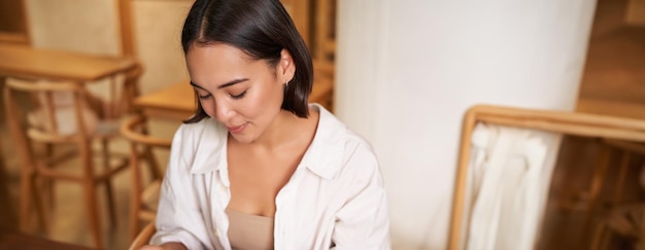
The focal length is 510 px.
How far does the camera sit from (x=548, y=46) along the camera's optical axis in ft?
3.92

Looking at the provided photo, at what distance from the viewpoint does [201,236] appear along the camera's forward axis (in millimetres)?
1168

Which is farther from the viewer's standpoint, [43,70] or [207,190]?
[43,70]

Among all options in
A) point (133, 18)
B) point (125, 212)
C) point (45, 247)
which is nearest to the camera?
point (45, 247)

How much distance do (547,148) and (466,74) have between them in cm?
28

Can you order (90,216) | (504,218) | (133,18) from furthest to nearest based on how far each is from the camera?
(133,18), (90,216), (504,218)

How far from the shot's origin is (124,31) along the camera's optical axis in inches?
140

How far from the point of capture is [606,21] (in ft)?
7.68

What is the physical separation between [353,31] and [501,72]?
1.27 ft

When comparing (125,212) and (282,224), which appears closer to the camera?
(282,224)

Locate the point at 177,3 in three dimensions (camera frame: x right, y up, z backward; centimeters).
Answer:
(-97, 82, -345)

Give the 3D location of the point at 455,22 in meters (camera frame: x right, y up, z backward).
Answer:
(0.32, 0.25, -1.22)

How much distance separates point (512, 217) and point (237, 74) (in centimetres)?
80

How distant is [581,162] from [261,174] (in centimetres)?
202

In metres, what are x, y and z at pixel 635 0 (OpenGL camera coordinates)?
(1.29, 0.52, -2.12)

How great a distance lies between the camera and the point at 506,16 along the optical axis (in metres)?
1.19

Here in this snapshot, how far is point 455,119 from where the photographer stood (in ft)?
4.30

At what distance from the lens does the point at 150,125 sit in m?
3.77

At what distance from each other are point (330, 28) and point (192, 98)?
1.33m

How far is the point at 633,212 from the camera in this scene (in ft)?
6.09

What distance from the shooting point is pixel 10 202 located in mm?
2789

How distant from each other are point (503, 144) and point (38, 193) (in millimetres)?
2221

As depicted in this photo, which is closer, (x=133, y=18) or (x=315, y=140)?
(x=315, y=140)
